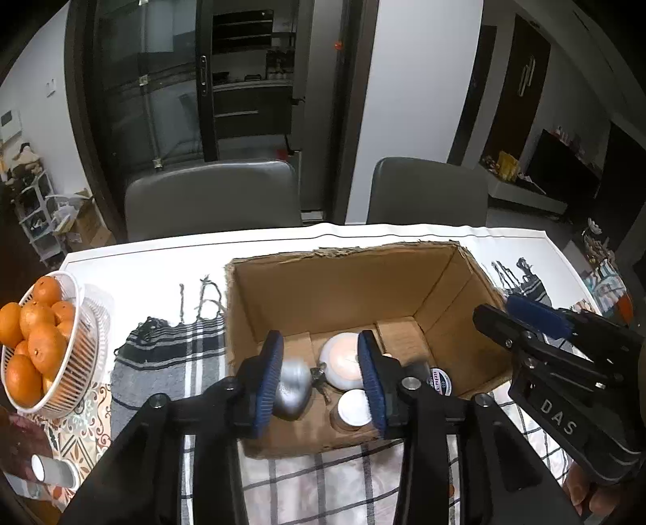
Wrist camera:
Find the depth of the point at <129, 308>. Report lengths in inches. Roughly 12.4in.
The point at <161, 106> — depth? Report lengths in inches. 33.5in, roughly.
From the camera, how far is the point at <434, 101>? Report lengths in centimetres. The depth is 96.6cm.
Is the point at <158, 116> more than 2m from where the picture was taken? no
